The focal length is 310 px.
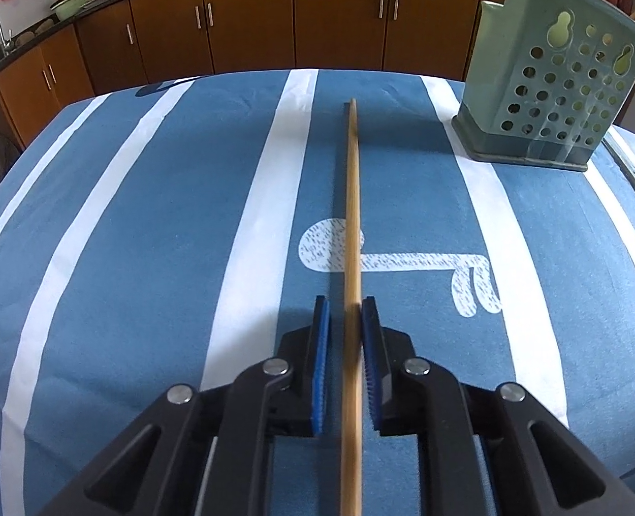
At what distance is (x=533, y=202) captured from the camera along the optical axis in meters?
0.17

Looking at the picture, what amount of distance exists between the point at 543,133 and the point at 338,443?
227mm

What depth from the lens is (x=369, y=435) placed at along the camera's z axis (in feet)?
0.33

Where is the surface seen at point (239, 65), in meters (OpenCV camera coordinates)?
(-0.363, -0.827, 1.147)

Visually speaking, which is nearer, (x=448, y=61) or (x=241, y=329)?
(x=241, y=329)

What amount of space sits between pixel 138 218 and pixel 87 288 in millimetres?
53

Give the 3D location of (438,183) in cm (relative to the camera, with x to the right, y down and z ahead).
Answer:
(7.3, -4.4, 17.5)

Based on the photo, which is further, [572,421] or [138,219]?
[138,219]

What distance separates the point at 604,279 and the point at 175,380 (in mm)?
236

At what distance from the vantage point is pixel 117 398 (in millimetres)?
108

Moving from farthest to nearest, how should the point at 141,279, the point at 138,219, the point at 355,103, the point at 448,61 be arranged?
1. the point at 448,61
2. the point at 355,103
3. the point at 138,219
4. the point at 141,279

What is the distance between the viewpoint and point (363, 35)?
39.99 inches

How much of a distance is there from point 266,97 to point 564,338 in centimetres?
27.2

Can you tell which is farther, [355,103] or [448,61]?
[448,61]

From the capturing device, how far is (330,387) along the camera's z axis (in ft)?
0.37

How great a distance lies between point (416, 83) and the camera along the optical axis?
0.831 ft

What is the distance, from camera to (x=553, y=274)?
0.443 ft

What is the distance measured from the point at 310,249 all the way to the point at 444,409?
10.2cm

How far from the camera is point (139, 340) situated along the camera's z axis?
0.406 ft

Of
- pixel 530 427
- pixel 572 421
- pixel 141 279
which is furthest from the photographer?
pixel 141 279

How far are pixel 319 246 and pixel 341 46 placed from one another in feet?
4.11

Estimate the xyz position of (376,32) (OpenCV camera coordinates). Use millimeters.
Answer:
(218, -896, 996)

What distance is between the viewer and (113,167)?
7.77 inches
